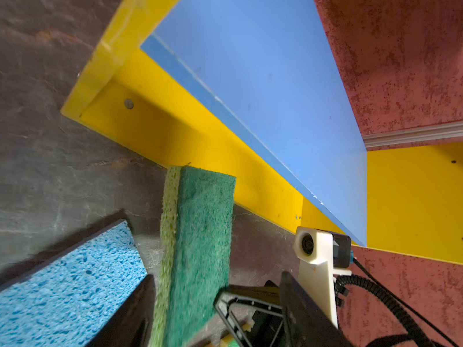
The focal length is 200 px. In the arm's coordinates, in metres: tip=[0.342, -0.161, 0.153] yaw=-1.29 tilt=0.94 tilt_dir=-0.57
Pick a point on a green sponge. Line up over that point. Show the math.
Green sponge: at (197, 203)
Going straight down, the gripper lands at: (162, 261)
Error right in the picture ≈ 0.024 m
Error up in the picture ≈ 0.035 m
Picture right, in the arm's axes = (cos(yaw), sin(yaw)) = (cos(-1.29), sin(-1.29)) = (0.277, -0.961)
Picture up, in the arm's axes = (-sin(yaw), cos(yaw)) = (0.961, 0.277)
Move = error right × picture right + error up × picture up = 0.024 × (0.277, -0.961) + 0.035 × (0.961, 0.277) = (0.040, -0.013) m
Goal = tip + move = (0.342, -0.161) + (0.040, -0.013) = (0.382, -0.174) m
Length of the move = √(0.040² + (-0.013)²) = 0.042 m
Lined up to begin with (within 0.02 m)? 0.042 ≥ 0.02, so no
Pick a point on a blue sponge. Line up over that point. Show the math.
Blue sponge: at (55, 308)
Going straight down, the gripper lands at: (162, 261)
Error right in the picture ≈ -0.042 m
Error up in the picture ≈ -0.040 m
Picture right, in the arm's axes = (cos(yaw), sin(yaw)) = (cos(-1.29), sin(-1.29)) = (0.277, -0.961)
Picture up, in the arm's axes = (-sin(yaw), cos(yaw)) = (0.961, 0.277)
Move = error right × picture right + error up × picture up = -0.042 × (0.277, -0.961) + (-0.040) × (0.961, 0.277) = (-0.050, 0.029) m
Goal = tip + move = (0.342, -0.161) + (-0.050, 0.029) = (0.292, -0.132) m
Length of the move = √((-0.050)² + 0.029²) = 0.058 m
Lined up to begin with (within 0.02 m)? 0.058 ≥ 0.02, so no
